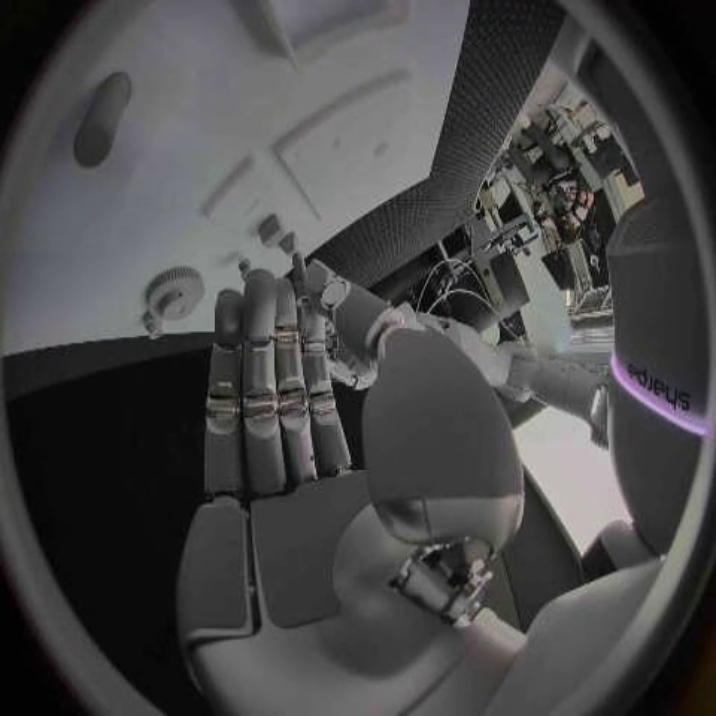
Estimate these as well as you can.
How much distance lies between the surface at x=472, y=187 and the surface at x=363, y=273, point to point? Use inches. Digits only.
12.4
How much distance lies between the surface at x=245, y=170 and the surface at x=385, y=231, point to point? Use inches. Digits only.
11.4
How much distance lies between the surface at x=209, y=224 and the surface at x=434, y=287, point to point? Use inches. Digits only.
60.9
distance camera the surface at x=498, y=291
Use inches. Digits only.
39.4
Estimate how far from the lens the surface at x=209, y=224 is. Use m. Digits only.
0.123
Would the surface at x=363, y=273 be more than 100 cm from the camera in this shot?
no
